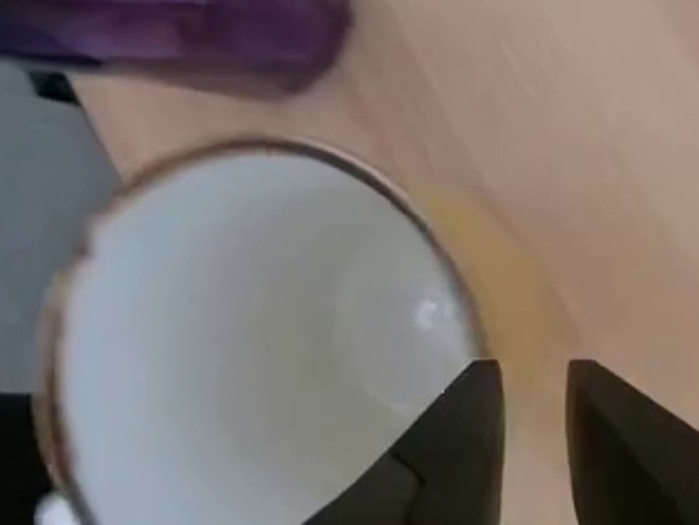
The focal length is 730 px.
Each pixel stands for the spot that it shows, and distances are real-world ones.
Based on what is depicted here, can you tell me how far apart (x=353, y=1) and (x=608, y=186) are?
10.8 centimetres

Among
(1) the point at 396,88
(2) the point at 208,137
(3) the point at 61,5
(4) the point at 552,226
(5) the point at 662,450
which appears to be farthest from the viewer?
(2) the point at 208,137

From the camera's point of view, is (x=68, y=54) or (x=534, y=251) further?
(x=534, y=251)

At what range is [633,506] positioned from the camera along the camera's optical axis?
0.072 m

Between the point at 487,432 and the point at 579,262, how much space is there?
0.506 feet

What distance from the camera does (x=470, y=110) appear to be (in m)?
0.234

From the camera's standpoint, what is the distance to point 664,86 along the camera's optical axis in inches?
8.12

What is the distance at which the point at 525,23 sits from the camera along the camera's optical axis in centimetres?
22.4

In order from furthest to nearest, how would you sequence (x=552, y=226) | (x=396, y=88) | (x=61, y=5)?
(x=396, y=88) → (x=552, y=226) → (x=61, y=5)

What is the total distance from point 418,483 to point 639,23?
189 mm

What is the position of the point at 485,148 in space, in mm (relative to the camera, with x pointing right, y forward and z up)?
(45, 232, 37)

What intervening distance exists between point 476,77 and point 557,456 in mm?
126

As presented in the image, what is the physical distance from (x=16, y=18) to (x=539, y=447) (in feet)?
0.600

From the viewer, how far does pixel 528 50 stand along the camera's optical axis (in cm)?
22.4

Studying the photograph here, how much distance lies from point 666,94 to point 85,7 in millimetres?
158

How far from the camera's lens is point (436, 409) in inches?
3.35

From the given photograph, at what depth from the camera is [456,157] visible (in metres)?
0.236

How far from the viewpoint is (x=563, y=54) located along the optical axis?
0.219 m

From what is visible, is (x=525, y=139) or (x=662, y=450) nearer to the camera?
(x=662, y=450)

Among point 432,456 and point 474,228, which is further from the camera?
point 474,228

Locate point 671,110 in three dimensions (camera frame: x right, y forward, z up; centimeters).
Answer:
(9.8, 20.6, 4.6)

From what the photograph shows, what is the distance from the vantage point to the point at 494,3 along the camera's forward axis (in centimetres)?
22.8

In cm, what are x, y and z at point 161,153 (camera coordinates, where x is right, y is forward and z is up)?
(-6.8, 28.6, 4.1)
